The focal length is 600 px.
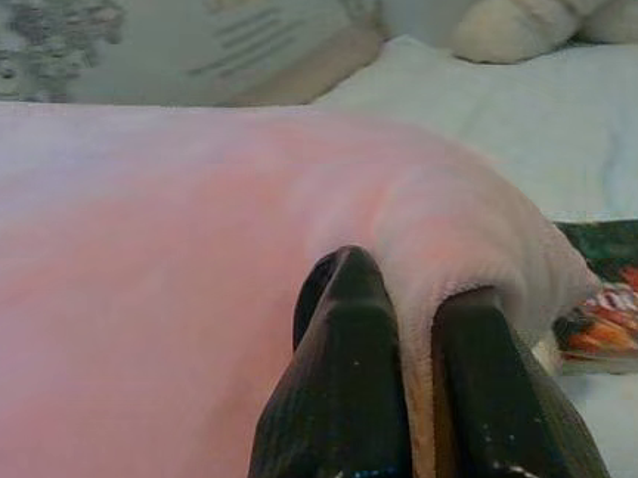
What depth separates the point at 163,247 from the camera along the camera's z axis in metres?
0.144

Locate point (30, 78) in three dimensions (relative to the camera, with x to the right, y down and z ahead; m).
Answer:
(-0.305, -0.169, 0.647)

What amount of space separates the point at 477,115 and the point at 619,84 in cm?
24.6

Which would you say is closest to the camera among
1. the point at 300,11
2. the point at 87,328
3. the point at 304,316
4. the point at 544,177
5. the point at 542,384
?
the point at 542,384

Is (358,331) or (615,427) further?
(615,427)

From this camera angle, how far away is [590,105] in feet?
2.828

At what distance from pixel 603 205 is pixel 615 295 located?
178 millimetres

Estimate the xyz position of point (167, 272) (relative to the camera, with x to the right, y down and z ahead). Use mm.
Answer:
(-34, 8, 137)

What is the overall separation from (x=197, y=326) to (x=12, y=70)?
615mm

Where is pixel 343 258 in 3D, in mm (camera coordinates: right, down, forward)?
(4, 3, 87)

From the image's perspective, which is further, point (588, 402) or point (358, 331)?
point (588, 402)

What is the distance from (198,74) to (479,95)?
1.482 feet

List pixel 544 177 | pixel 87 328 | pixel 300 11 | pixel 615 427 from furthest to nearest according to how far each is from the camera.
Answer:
pixel 300 11, pixel 544 177, pixel 615 427, pixel 87 328

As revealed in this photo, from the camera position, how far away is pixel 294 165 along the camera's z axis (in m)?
0.149

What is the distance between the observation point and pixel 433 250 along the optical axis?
8.5 cm

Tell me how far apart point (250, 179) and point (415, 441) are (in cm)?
9.6

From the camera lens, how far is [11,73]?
2.059 ft

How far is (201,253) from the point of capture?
13.9 centimetres

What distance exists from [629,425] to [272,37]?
0.877m

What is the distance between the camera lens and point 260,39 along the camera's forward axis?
1.022 meters

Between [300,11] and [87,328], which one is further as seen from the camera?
[300,11]

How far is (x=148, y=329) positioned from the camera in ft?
0.405

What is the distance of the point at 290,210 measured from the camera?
0.450 ft
